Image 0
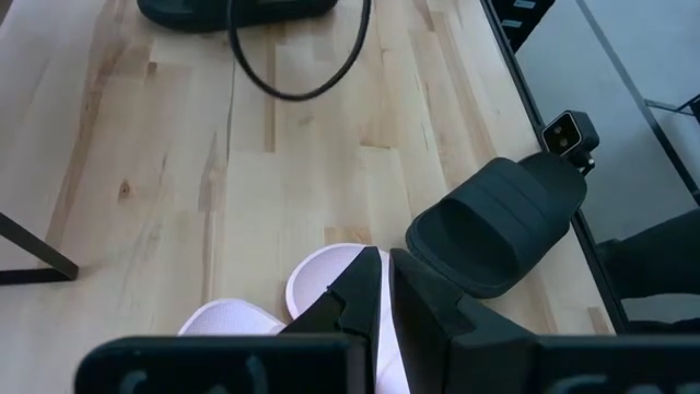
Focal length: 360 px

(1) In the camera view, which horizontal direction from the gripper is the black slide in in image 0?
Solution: Right
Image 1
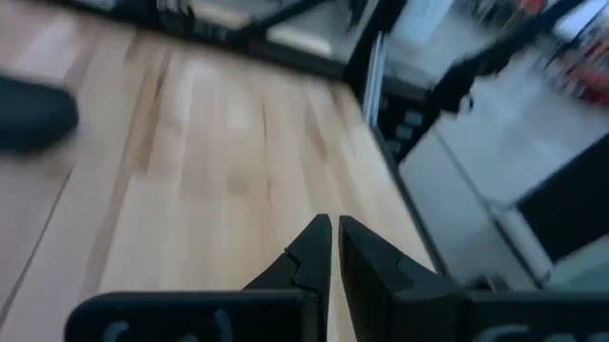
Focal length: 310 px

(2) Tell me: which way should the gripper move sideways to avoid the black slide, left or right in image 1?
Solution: Right
